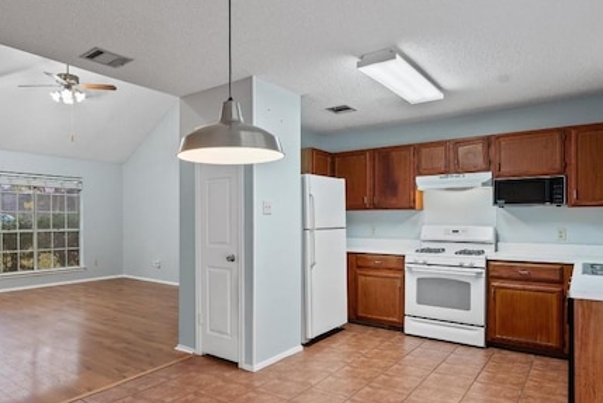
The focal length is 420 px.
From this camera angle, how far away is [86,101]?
21.0 feet

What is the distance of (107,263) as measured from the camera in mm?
8284

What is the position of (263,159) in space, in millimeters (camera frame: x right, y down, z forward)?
(-206, -218, 2217)

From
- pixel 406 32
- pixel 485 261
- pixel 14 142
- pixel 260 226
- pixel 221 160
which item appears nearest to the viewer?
pixel 221 160

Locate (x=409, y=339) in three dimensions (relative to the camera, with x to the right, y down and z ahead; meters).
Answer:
(1.10, 1.44, 4.55)

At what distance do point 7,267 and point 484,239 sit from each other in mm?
7346

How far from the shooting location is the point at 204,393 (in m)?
2.94

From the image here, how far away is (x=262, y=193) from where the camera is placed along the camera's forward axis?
3.61m

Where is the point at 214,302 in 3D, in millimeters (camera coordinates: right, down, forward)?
(-785, 905, 3685)

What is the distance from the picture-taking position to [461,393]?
125 inches

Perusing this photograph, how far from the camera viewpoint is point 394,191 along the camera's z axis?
17.2 feet

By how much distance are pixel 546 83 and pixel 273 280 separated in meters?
2.92

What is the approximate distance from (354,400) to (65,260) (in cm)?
683

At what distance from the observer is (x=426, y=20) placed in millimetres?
2697

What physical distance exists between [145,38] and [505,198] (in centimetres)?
376

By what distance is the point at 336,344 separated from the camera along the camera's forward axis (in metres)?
4.25

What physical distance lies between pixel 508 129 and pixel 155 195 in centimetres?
595

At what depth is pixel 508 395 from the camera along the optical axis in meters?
3.21

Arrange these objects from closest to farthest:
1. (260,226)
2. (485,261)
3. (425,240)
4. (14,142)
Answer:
1. (260,226)
2. (485,261)
3. (425,240)
4. (14,142)

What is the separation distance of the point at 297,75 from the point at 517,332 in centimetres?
313

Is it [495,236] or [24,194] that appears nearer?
[495,236]

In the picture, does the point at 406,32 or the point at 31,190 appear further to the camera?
the point at 31,190

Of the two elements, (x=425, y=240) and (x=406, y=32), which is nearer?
(x=406, y=32)
